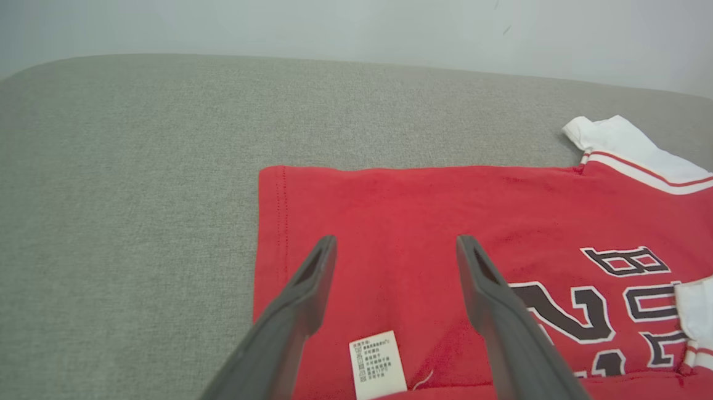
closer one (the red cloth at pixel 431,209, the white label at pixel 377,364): white label
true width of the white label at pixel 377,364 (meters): 0.025
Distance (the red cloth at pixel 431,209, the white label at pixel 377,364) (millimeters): 109
